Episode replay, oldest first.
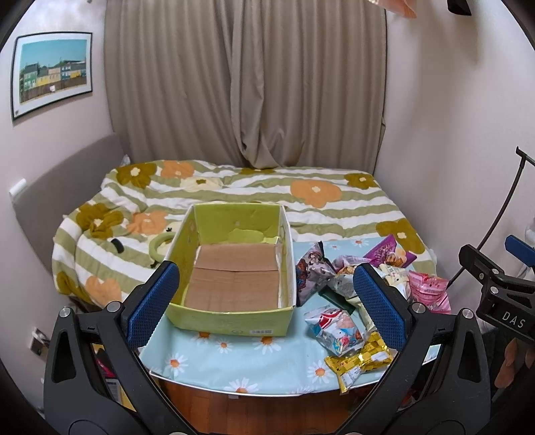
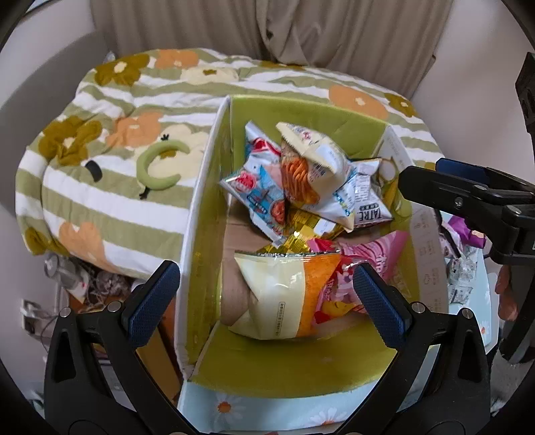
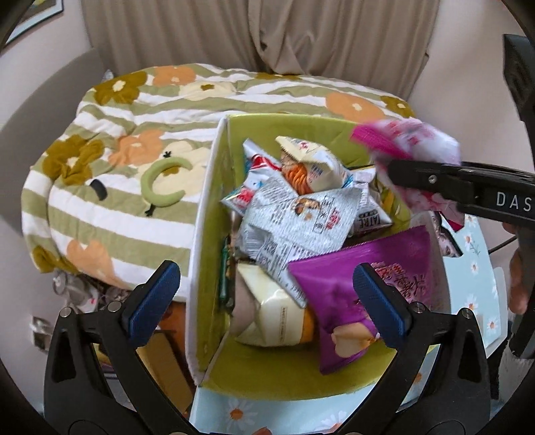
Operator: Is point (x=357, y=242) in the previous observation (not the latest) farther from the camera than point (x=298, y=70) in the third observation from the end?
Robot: no
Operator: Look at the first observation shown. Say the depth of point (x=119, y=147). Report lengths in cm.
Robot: ~130.6 centimeters
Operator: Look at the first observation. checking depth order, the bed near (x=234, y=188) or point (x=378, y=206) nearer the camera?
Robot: point (x=378, y=206)
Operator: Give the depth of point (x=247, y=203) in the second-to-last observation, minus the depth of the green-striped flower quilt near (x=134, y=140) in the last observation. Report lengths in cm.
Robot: -44.0 centimeters
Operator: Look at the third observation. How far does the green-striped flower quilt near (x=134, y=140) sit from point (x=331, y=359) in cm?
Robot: ~88.7 centimeters
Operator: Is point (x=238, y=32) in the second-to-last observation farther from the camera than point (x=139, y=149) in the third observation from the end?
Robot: no
